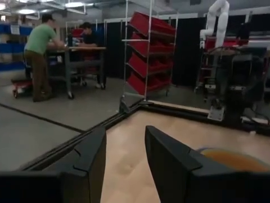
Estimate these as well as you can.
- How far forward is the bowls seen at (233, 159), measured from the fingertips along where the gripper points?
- about 8.0in
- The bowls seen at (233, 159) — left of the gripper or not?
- no
